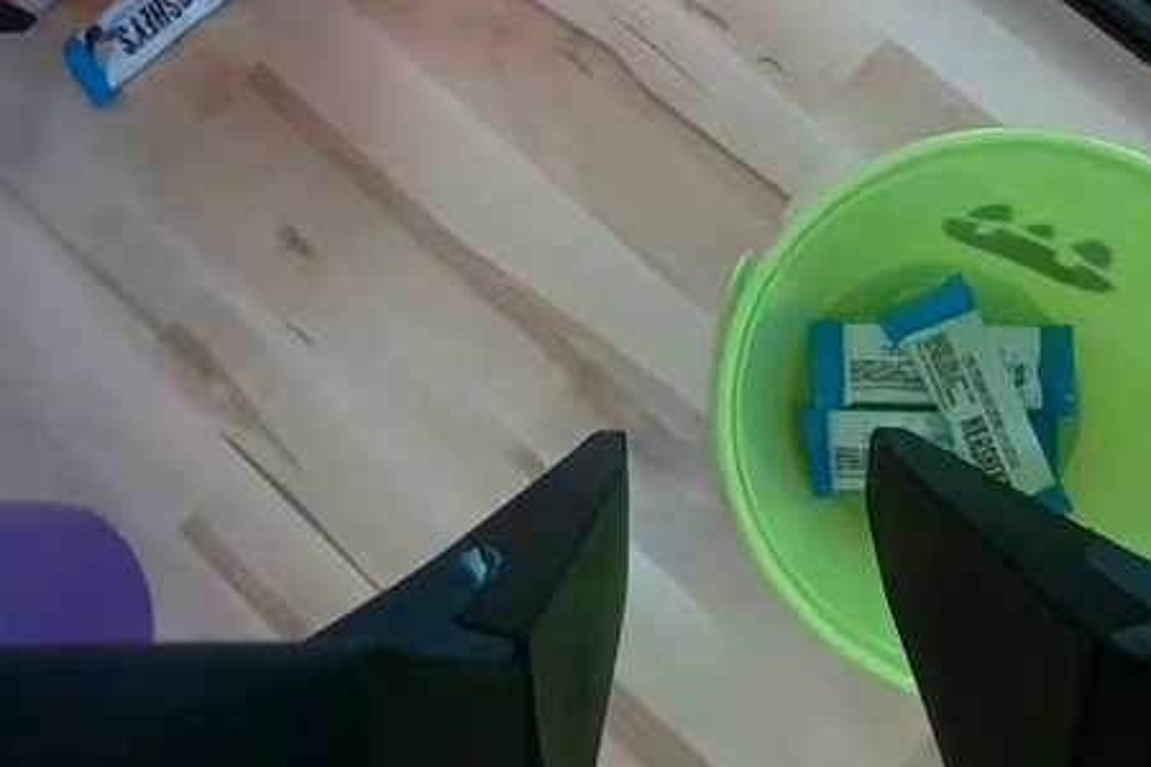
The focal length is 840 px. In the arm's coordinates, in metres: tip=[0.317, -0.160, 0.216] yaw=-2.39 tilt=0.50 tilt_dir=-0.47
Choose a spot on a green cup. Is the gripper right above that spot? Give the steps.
Green cup: pixel (1029, 389)
Going straight down, the gripper lands at: (823, 442)
Offset right in the picture ≈ 0.074 m
Offset up in the picture ≈ 0.019 m
Picture right, in the arm's axes = (cos(yaw), sin(yaw)) = (cos(-2.39), sin(-2.39)) = (-0.731, -0.683)
Picture up, in the arm's axes = (-sin(yaw), cos(yaw)) = (0.683, -0.731)
Move = offset right * picture right + offset up * picture up = 0.074 * (-0.731, -0.683) + 0.019 * (0.683, -0.731) = (-0.041, -0.064) m
New position = tip + move = (0.317, -0.160) + (-0.041, -0.064) = (0.276, -0.224) m
Length of the move = sqrt((-0.041)^2 + (-0.064)^2) = 0.076 m
Lined up (within 0.02 m)? 0.076 >= 0.02, so no
